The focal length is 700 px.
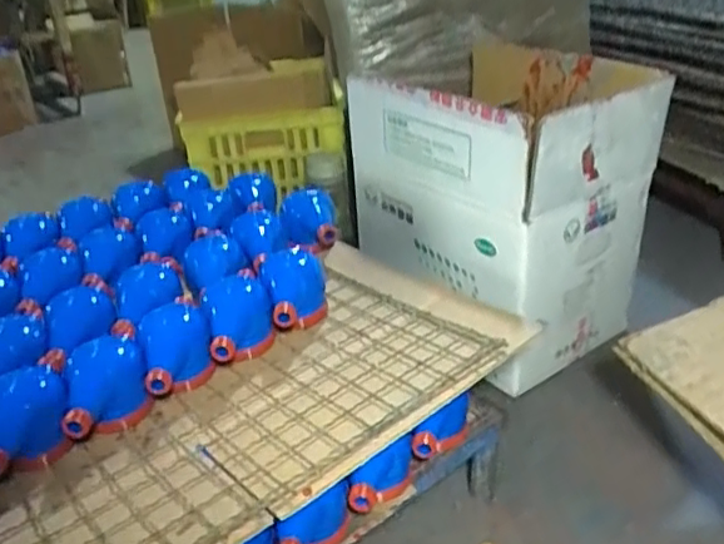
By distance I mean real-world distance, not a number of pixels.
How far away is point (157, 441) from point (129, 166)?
5.597ft

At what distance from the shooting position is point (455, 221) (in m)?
1.046

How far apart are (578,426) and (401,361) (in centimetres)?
38.2

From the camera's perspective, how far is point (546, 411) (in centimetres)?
106.0

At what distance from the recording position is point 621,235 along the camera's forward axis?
1.079 metres

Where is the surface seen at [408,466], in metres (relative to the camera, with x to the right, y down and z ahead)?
(0.050, 0.208, 0.745)

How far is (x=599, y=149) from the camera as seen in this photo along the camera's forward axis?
946 mm

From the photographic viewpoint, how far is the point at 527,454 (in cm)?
98.3

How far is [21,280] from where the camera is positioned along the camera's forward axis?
3.018 feet

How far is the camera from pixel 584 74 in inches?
44.36

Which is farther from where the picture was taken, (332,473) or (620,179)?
(620,179)

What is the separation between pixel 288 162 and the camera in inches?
57.81

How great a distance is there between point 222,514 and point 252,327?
26.9 cm

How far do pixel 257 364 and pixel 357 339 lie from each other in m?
0.123

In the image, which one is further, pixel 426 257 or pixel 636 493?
pixel 426 257

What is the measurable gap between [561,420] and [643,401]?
0.133m

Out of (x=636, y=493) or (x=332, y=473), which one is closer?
(x=332, y=473)

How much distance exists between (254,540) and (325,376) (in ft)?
0.719

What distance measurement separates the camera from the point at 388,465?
710 millimetres

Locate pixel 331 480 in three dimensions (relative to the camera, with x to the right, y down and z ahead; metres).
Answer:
(-0.028, 0.194, 0.647)

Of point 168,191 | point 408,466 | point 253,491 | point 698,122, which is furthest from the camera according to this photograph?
point 698,122

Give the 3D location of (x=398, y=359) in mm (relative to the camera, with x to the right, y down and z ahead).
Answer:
(42, 99, 794)

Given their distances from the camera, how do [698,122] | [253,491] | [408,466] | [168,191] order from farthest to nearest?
[698,122] → [168,191] → [408,466] → [253,491]
